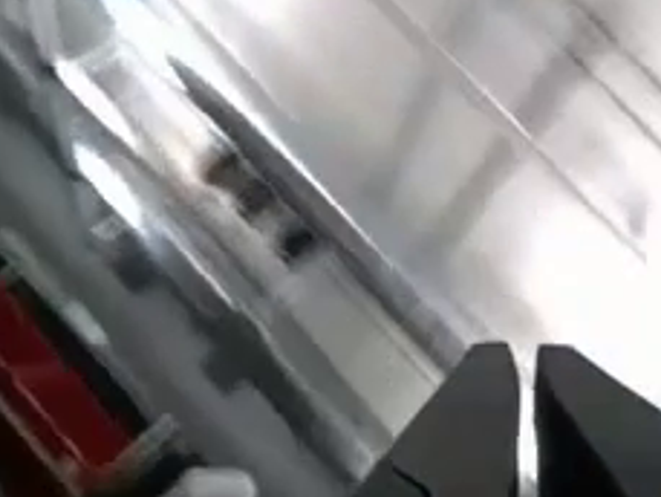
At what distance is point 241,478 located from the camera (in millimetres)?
2821

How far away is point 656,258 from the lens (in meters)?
3.218

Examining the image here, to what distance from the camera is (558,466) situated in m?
0.089

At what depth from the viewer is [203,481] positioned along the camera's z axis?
2.802 m

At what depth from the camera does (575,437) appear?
82 mm

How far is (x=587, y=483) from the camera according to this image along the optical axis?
0.078 metres

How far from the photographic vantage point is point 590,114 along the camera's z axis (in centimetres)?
303.9

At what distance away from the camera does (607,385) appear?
89mm
